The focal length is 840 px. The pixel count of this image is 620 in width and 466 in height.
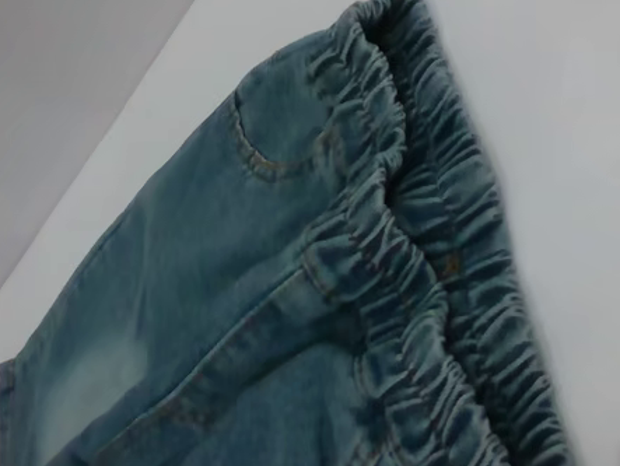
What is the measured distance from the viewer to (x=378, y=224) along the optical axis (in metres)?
0.288

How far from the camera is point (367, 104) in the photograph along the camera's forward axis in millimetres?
326

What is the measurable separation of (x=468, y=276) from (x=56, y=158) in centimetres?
42.6

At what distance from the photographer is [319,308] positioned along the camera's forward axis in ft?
1.029

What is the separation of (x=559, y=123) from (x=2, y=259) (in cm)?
56.3

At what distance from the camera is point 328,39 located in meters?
0.340

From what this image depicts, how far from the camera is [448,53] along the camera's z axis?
31.7 cm

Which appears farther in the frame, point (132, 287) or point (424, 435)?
point (132, 287)

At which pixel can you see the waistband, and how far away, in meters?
(444, 291), 0.283 meters

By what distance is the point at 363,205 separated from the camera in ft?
0.964

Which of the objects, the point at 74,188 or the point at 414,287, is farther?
the point at 74,188

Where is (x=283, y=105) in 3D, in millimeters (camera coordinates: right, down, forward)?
(-12, -58, 385)

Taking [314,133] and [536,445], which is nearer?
[536,445]

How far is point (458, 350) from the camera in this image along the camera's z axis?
275 mm

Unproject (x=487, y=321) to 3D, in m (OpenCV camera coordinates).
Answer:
(0.056, 0.028, 0.269)

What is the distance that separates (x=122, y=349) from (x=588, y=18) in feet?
1.108

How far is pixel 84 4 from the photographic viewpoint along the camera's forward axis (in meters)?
0.517

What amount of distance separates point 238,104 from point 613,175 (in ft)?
0.721
